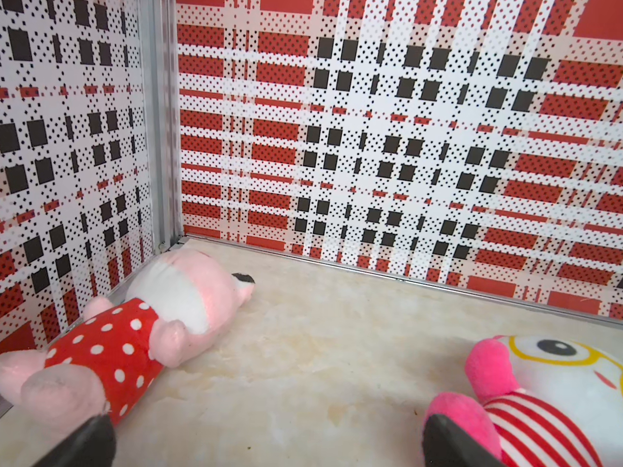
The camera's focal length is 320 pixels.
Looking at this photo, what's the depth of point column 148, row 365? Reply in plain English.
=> 221 millimetres.
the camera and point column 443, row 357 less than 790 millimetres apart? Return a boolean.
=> True
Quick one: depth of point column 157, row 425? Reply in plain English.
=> 229 millimetres from the camera.
